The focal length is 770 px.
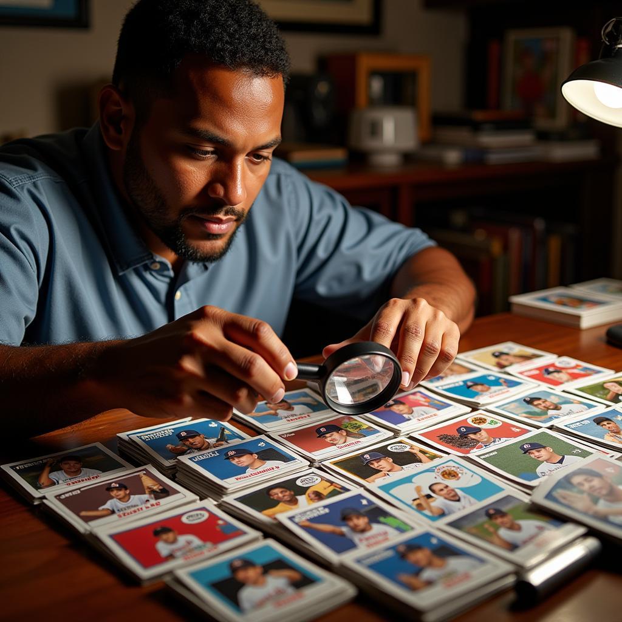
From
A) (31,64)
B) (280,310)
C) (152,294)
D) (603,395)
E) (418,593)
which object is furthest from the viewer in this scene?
(31,64)

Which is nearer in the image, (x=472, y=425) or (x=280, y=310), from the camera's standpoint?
(x=472, y=425)

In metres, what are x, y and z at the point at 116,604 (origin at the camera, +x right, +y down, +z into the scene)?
(-0.18, 0.27, 0.72)

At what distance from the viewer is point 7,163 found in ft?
4.58

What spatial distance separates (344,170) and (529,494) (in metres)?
1.79

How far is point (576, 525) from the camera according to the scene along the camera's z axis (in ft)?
2.67

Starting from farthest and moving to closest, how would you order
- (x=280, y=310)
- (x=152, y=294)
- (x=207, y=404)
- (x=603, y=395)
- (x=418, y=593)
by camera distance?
1. (x=280, y=310)
2. (x=152, y=294)
3. (x=603, y=395)
4. (x=207, y=404)
5. (x=418, y=593)

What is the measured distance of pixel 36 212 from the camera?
133cm

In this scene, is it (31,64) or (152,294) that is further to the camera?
(31,64)

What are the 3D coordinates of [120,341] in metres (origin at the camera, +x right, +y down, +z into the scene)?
(-0.25, 0.04, 1.02)

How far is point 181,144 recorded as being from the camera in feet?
4.29

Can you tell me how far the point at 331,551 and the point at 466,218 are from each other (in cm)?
234

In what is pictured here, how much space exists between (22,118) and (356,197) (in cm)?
103

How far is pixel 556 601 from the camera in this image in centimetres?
73

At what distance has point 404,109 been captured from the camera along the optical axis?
8.91 ft

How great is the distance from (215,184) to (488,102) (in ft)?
7.37

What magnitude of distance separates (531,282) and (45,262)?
2.08 meters

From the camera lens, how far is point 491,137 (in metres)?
2.82

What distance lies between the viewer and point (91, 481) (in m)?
0.92

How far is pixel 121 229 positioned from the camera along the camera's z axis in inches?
56.6

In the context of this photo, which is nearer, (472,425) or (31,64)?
(472,425)

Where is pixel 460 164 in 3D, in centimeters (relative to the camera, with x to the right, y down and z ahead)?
(53, -52, 276)

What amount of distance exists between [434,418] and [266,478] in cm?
30
